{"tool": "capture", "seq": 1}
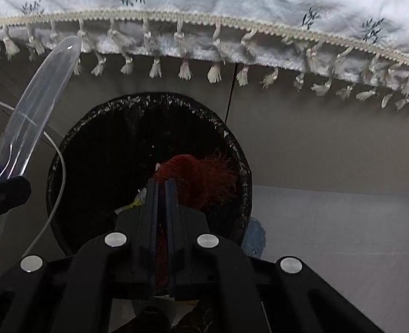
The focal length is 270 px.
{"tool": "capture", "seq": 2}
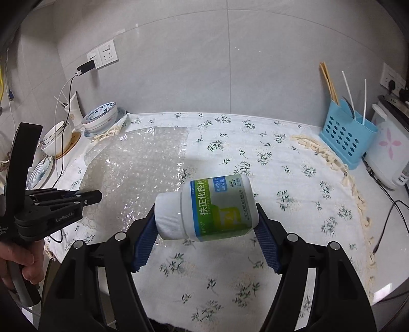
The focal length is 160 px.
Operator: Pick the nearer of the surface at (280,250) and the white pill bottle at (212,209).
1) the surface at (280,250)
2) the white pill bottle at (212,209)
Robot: 1
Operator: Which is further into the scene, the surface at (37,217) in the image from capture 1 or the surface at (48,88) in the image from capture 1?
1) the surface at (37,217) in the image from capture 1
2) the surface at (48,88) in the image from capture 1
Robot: 1
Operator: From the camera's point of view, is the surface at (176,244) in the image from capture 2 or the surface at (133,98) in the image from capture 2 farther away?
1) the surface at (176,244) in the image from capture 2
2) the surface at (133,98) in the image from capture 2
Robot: 2
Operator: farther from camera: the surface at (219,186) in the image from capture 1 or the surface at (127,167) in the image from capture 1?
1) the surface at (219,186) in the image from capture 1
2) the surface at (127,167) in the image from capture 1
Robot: 2
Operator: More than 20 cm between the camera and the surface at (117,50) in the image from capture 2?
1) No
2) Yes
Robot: 2
